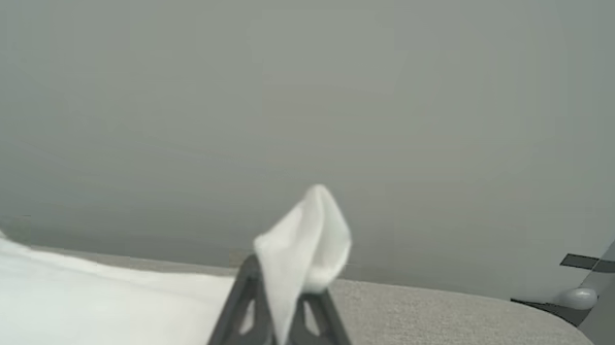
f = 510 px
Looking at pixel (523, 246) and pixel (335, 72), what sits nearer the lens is pixel (335, 72).
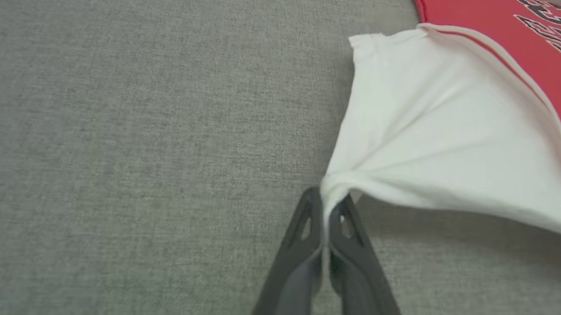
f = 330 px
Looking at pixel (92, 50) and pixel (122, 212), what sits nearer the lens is pixel (122, 212).
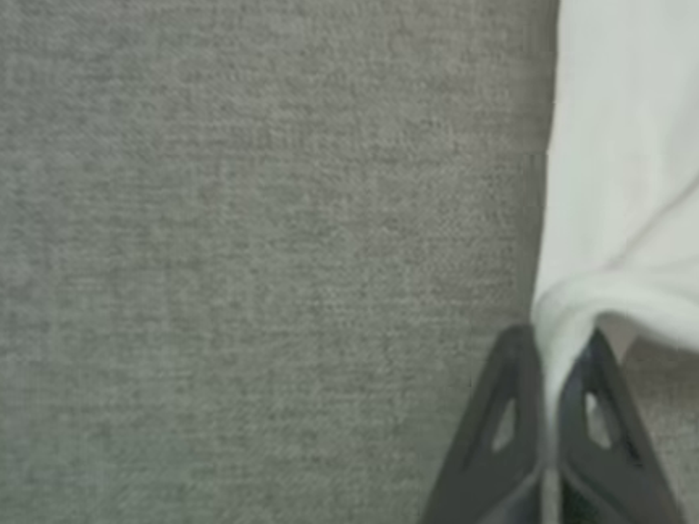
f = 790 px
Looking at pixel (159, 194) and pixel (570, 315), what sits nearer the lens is pixel (570, 315).
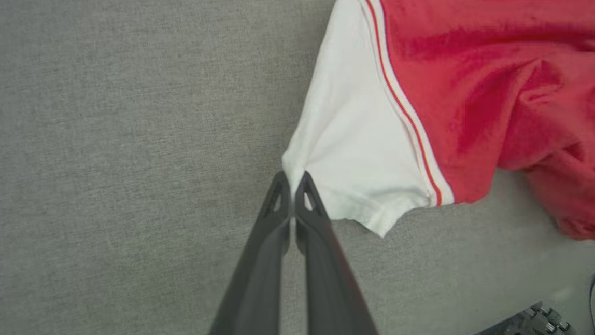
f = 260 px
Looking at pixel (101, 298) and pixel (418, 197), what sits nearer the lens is pixel (101, 298).
